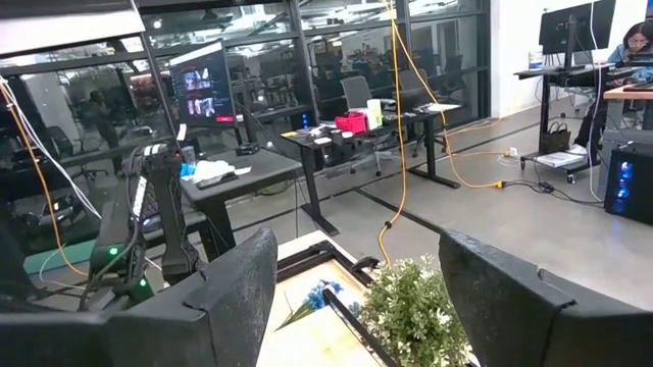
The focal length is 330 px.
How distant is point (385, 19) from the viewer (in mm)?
4272

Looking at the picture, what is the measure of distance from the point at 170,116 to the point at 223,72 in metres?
2.493

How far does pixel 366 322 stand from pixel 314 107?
344.3cm

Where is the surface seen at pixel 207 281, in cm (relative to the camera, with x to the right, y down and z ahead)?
(-2.6, 2.1, 6.9)

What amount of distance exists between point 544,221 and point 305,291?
243.8 cm

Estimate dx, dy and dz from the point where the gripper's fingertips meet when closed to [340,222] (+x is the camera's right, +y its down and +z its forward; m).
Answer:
(0.056, 0.339, 2.918)

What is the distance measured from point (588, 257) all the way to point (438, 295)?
87.76 inches

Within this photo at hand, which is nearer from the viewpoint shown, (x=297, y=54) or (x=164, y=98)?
(x=164, y=98)

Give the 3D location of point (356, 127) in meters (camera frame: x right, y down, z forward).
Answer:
(0.190, -0.448, 2.660)

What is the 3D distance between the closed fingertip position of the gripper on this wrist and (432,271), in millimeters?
418

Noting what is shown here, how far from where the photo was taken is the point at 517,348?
2.71 inches

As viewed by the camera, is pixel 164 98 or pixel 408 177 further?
pixel 408 177

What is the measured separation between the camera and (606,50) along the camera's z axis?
110.93 inches

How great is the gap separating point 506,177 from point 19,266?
4447 mm

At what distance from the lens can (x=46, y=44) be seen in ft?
8.828

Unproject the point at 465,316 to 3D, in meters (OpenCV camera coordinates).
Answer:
(0.036, 0.036, 0.089)

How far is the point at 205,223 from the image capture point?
4.044 ft

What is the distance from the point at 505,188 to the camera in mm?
3209

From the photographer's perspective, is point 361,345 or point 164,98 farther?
point 164,98

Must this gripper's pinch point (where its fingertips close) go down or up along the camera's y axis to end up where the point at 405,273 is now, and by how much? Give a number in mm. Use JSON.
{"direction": "down", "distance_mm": 114}

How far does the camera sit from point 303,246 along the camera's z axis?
1003 mm

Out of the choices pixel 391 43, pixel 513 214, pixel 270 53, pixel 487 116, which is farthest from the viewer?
pixel 487 116

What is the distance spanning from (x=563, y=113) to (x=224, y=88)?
4.998 meters

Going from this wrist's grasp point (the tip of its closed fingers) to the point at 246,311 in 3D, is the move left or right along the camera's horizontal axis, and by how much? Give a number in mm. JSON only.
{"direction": "left", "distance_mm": 31}

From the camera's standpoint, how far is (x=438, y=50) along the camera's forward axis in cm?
498.4

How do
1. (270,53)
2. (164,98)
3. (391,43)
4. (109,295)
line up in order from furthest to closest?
(391,43), (270,53), (164,98), (109,295)

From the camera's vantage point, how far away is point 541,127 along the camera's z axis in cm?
344.6
